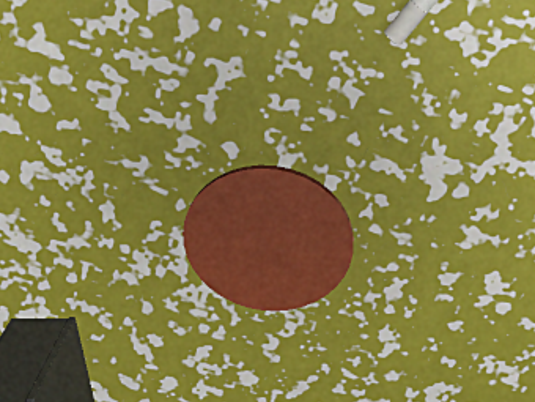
* **gripper-frame vertical shift to the battery located at (422,2):** up: 3 mm
* **axial distance tip to the battery located at (422,2):** 218 mm
* **fingertips to the coaster located at (268,238):** 266 mm
* **fingertips to the point at (35,125):** 298 mm
* **the battery located at (422,2) horizontal offset from tool tip:** right: 29 mm
